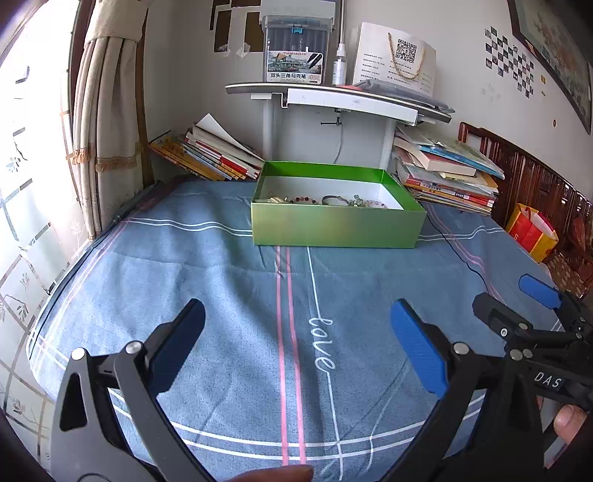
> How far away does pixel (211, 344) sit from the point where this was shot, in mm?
~207 millimeters
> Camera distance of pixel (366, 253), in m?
~0.349 meters
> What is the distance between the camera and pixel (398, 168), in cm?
~58.7 centimeters
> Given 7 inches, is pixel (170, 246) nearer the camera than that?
No
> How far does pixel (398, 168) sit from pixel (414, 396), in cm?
~57.8 centimeters
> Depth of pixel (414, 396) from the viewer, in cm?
~16.1 centimeters
